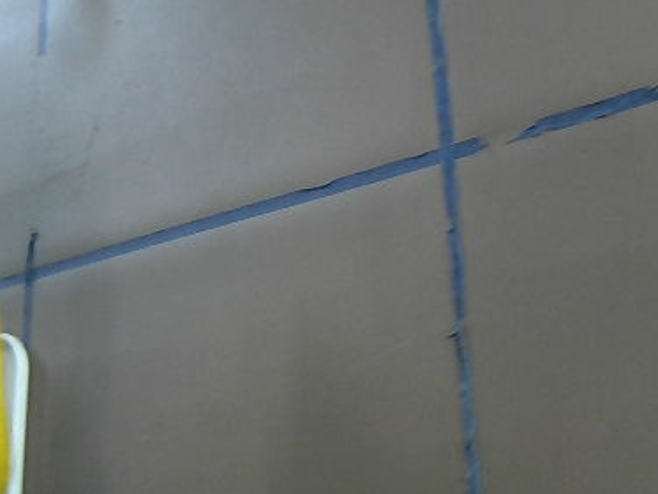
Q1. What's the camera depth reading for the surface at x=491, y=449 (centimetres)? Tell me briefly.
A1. I'd estimate 44.3 cm.

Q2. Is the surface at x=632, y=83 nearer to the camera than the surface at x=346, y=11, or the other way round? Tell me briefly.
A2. The surface at x=632, y=83 is the nearer one.

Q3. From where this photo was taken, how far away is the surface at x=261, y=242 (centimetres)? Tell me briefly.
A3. Maybe 57.5 cm.

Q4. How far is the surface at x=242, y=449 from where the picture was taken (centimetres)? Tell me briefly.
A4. About 54.8 cm.

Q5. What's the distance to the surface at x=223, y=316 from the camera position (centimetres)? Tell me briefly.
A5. It's 58.2 cm away.

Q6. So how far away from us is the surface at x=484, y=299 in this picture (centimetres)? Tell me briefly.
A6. The camera is 46.5 cm from the surface at x=484, y=299.

